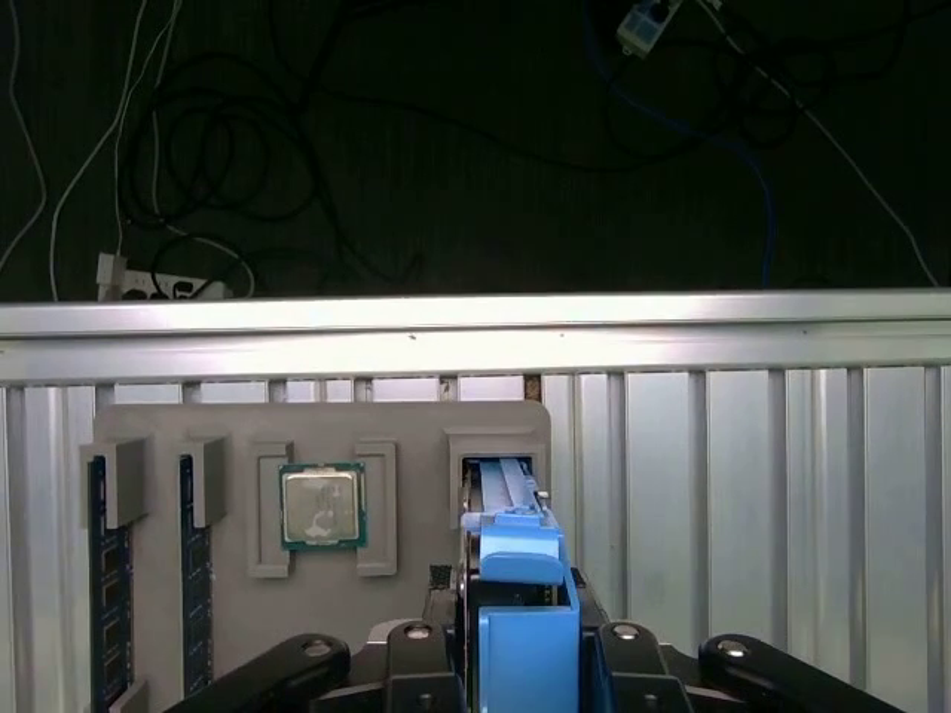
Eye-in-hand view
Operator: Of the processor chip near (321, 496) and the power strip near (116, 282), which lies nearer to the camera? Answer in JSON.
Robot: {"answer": "processor chip"}
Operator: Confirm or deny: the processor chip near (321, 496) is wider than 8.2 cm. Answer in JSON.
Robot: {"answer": false}
